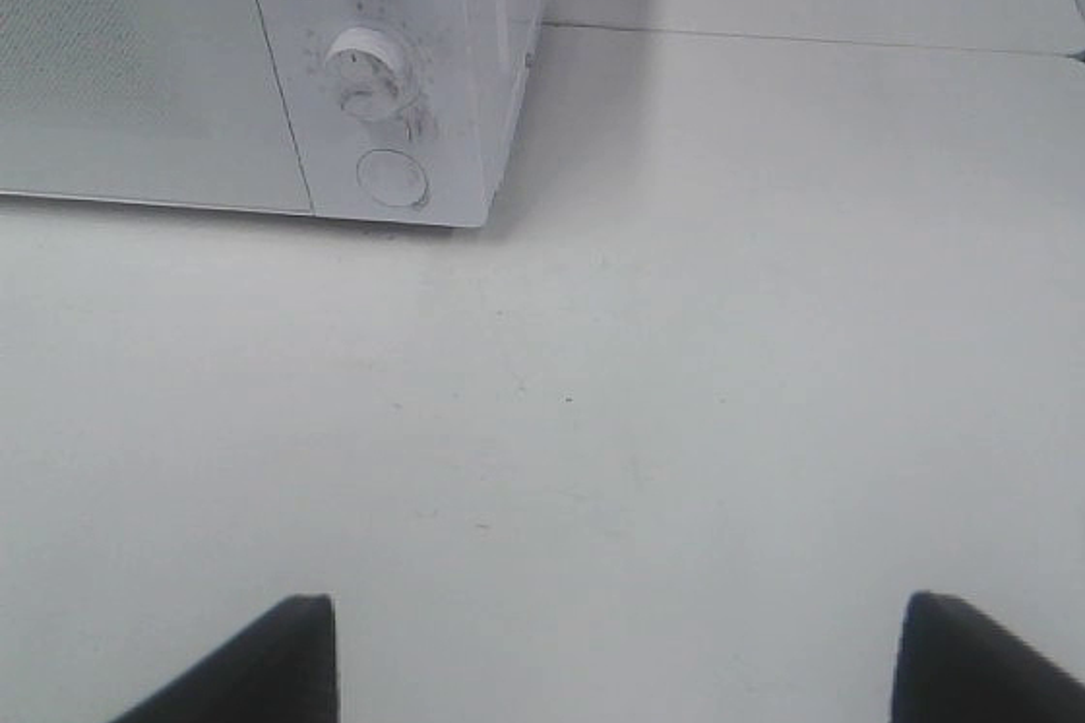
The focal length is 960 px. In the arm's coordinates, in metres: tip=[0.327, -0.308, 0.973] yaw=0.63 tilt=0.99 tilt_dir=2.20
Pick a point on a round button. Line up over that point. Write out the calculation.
Round button: at (394, 177)
Going straight down, the gripper lands: below the picture
Error right in the picture ≈ -0.106 m
Error up in the picture ≈ 0.343 m
Picture right, in the arm's axes = (cos(yaw), sin(yaw)) = (cos(0.63), sin(0.63)) = (0.808, 0.589)
Picture up, in the arm's axes = (-sin(yaw), cos(yaw)) = (-0.589, 0.808)
Move = error right × picture right + error up × picture up = -0.106 × (0.808, 0.589) + 0.343 × (-0.589, 0.808) = (-0.288, 0.215) m
Goal = tip + move = (0.327, -0.308) + (-0.288, 0.215) = (0.039, -0.093) m
Length of the move = √((-0.288)² + 0.215²) = 0.359 m
Lined up already (within 0.02 m)? 0.359 ≥ 0.02, so no
